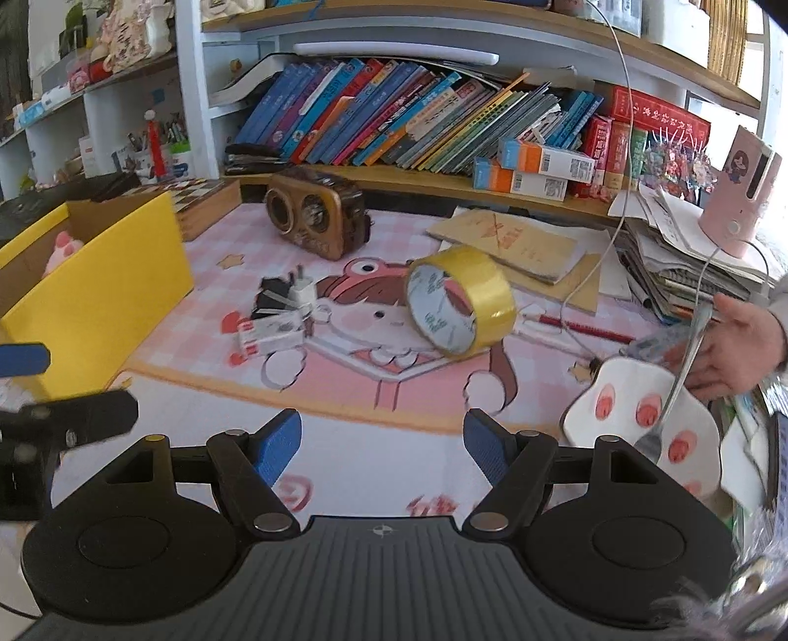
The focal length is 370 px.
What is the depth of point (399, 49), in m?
0.43
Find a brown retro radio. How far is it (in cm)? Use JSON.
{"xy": [318, 210], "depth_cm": 38.5}
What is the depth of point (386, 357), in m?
0.31
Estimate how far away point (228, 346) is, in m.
0.31
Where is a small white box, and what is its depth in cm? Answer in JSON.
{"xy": [537, 185], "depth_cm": 49.5}
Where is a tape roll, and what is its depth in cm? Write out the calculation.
Position in the image: (461, 276)
Opposite edges: (437, 254), (483, 348)
Size in pixels = √((483 − 437)² + (348 − 254)²) = 105 px
Actual size ≈ 8.0 cm
Distance = focal length × actual size ÷ size in pixels = 370 × 8.0 ÷ 105 = 28.2 cm
